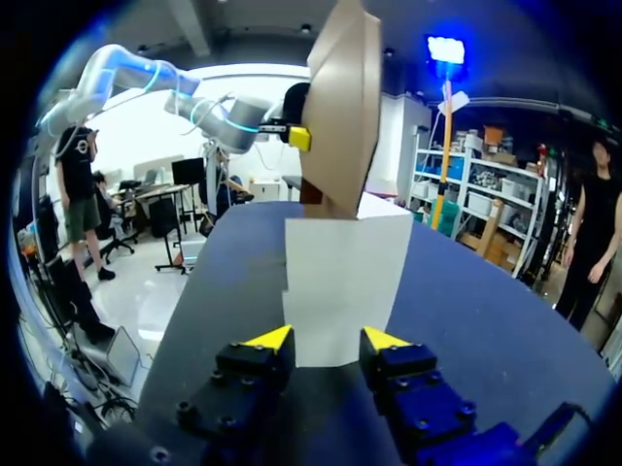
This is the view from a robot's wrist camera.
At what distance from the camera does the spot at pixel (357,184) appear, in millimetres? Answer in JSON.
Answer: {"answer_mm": 105}
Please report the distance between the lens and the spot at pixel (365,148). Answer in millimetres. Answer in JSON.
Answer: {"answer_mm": 93}
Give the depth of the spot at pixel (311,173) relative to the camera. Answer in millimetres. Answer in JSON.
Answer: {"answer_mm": 215}
